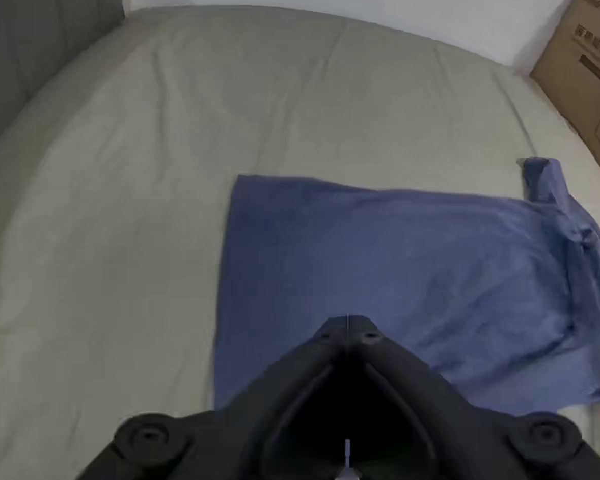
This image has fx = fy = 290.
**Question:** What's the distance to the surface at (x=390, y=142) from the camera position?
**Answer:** Maybe 0.397 metres.

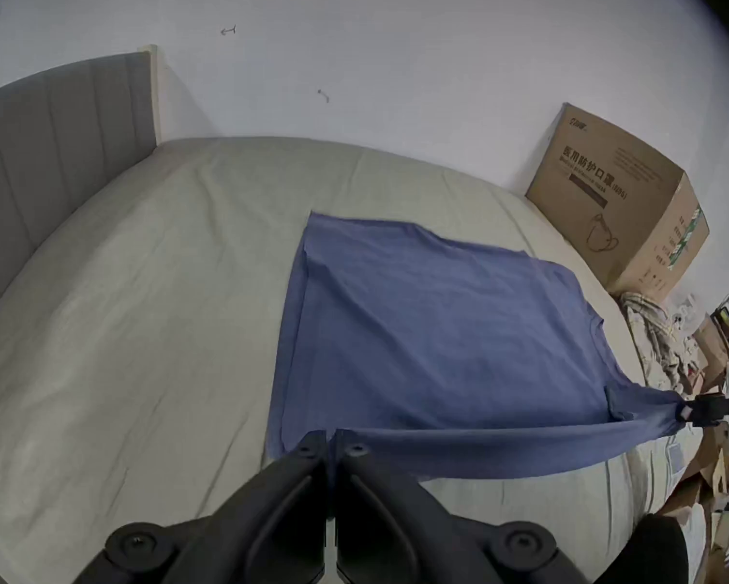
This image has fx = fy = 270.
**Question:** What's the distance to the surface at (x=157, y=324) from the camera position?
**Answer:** Maybe 0.247 metres.

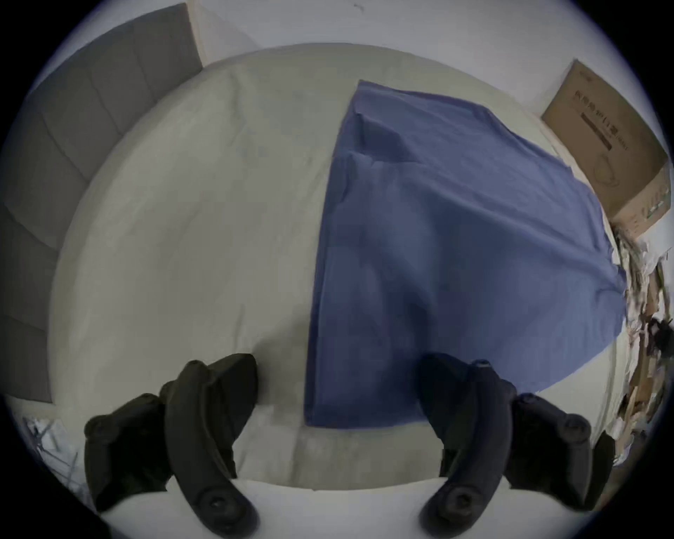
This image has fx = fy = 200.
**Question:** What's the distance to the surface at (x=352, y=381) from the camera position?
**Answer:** Maybe 0.089 metres.

